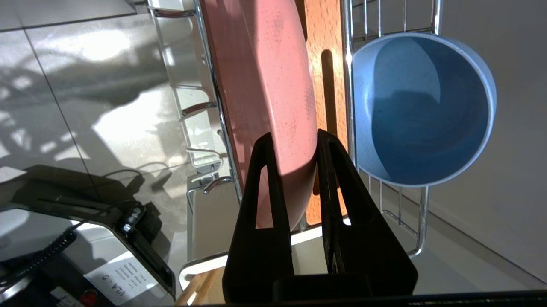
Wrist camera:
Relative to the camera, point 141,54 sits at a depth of 672 millimeters.
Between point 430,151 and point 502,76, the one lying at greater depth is point 502,76.
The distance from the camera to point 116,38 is 650 millimeters.
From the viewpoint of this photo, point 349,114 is 217 millimeters away.
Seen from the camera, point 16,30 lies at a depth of 604 millimeters.
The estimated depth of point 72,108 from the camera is 674 millimeters.
